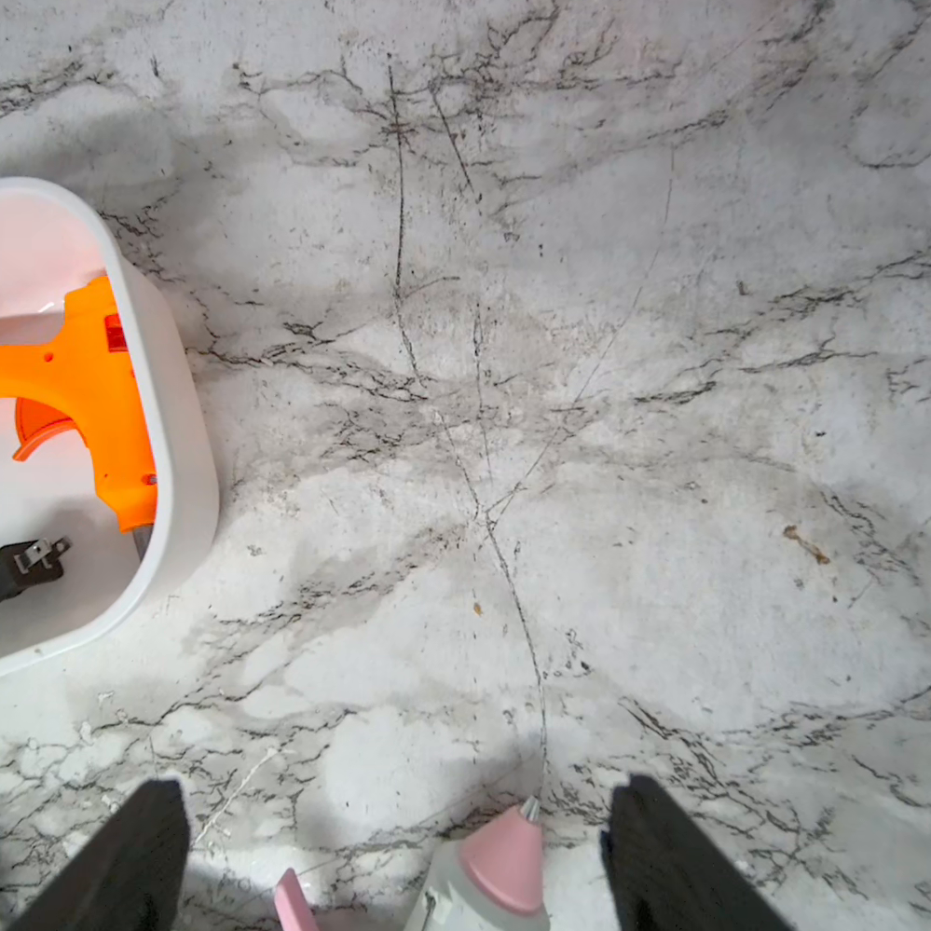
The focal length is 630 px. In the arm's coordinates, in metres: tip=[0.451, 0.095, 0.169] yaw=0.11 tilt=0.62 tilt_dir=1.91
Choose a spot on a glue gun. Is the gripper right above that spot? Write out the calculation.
Glue gun: at (75, 386)
Going straight down, the gripper lands at: (462, 662)
Gap right in the picture ≈ -0.159 m
Gap up in the picture ≈ 0.102 m
Picture right, in the arm's axes = (cos(yaw), sin(yaw)) = (cos(0.11), sin(0.11)) = (0.994, 0.110)
Picture up, in the arm's axes = (-sin(yaw), cos(yaw)) = (-0.110, 0.994)
Move = gap right × picture right + gap up × picture up = -0.159 × (0.994, 0.110) + 0.102 × (-0.110, 0.994) = (-0.169, 0.084) m
New position = tip + move = (0.451, 0.095) + (-0.169, 0.084) = (0.282, 0.179) m
Length of the move = √((-0.169)² + 0.084²) = 0.189 m
Lined up (within 0.02 m)? 0.189 ≥ 0.02, so no
